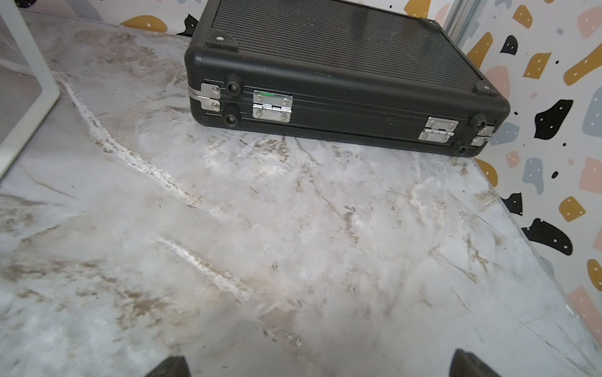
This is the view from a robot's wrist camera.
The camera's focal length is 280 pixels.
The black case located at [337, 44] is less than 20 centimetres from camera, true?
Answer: No
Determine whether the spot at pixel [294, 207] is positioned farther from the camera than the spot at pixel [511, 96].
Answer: No
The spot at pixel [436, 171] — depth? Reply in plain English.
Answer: Roughly 27.3 centimetres from the viewpoint.
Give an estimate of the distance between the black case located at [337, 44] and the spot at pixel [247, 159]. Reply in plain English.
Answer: Around 14.0 centimetres, point to point.
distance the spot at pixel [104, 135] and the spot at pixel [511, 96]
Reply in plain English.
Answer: Roughly 43.5 centimetres.
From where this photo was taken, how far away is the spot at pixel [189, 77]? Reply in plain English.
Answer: The spot at pixel [189, 77] sits about 23.1 centimetres away.
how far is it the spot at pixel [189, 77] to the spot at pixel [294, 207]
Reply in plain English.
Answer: About 12.6 centimetres.
